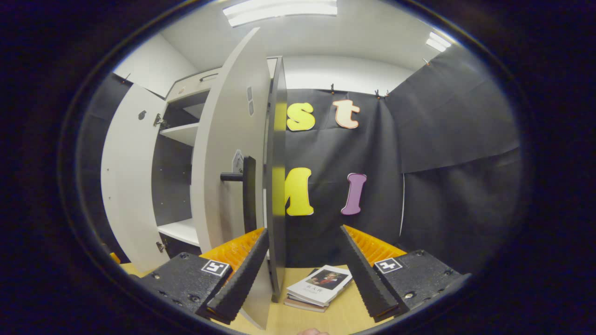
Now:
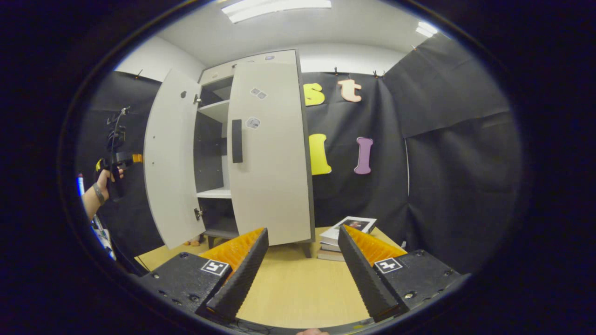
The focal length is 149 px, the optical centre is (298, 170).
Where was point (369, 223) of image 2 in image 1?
[347, 277]
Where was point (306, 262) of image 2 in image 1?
[273, 306]
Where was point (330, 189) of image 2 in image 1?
[310, 231]
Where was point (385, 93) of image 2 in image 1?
[387, 118]
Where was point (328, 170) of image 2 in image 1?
[310, 211]
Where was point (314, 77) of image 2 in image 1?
[305, 95]
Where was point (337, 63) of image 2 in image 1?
[336, 79]
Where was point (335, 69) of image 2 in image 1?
[332, 86]
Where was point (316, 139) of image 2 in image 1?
[299, 174]
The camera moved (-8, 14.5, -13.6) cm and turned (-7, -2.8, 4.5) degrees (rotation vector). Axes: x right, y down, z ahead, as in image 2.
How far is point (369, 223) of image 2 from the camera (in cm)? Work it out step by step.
In image 1: (347, 277)
Lens distortion: too large to triangulate
Estimated depth ~ 63.2 cm
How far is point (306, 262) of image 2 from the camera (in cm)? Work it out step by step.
In image 1: (273, 306)
Lens distortion: too large to triangulate
Estimated depth ~ 56.0 cm
